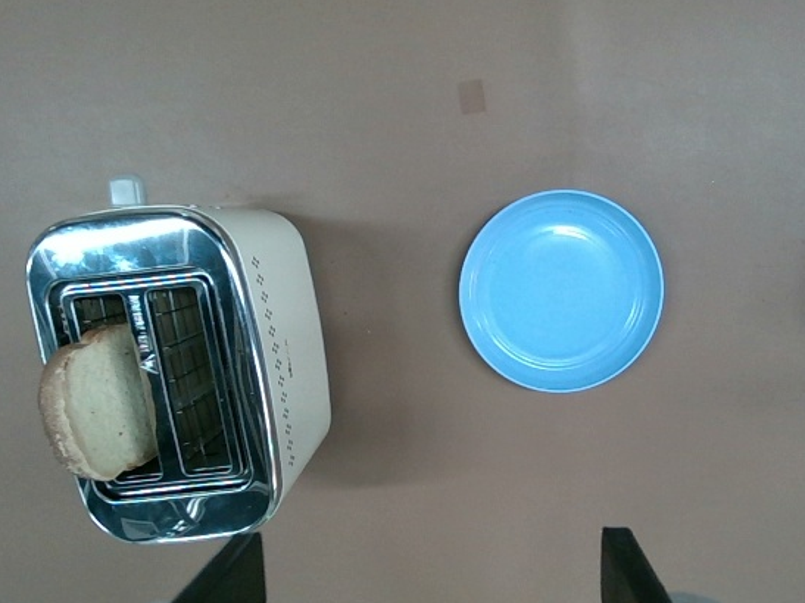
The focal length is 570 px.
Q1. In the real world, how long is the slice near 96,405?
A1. 95 millimeters

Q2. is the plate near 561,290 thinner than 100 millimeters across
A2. no

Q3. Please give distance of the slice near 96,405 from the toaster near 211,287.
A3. 110 millimeters

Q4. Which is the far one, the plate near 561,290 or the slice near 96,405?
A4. the plate

